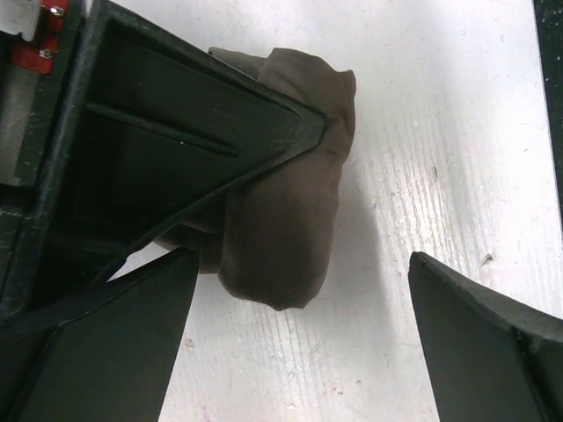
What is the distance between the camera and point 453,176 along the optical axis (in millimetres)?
176

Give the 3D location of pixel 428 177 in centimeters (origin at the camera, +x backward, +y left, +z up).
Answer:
(-17.7, -7.1, 1.6)

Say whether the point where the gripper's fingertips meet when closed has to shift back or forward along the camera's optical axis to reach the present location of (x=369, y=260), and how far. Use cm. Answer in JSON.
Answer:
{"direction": "forward", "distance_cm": 3.5}

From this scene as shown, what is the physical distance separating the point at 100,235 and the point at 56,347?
40 millimetres

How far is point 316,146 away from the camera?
14.0 centimetres

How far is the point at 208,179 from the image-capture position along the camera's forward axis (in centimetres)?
12.3

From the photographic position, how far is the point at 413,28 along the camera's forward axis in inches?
6.74

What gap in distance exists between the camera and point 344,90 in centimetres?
13.8

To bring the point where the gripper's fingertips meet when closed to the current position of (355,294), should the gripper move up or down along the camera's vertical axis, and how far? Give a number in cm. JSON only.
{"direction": "down", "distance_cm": 2.3}

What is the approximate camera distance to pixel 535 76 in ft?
0.548

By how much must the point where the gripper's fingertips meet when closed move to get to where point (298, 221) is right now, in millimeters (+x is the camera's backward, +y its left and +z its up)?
(14, 1, 15)

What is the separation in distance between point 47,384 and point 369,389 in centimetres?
16.1

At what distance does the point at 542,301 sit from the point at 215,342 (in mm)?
165

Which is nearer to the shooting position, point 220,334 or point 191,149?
point 191,149

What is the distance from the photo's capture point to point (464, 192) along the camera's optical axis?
6.93 inches

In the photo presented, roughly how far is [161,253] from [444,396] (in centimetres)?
14.4

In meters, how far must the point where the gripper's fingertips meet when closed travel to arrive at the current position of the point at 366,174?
0.058

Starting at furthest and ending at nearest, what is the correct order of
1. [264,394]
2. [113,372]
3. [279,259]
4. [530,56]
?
[264,394] > [530,56] > [279,259] > [113,372]

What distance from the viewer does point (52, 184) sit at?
0.092 meters

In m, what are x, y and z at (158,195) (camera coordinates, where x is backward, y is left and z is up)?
(-0.117, 0.036, 0.005)

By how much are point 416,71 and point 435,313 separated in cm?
11.5

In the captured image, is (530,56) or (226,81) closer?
(226,81)

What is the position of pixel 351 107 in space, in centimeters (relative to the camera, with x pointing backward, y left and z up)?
(-14.2, -2.7, 3.9)

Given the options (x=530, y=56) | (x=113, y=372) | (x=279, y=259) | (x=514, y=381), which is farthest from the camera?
(x=530, y=56)

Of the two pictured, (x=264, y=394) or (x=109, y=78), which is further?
(x=264, y=394)

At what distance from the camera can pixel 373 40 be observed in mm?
174
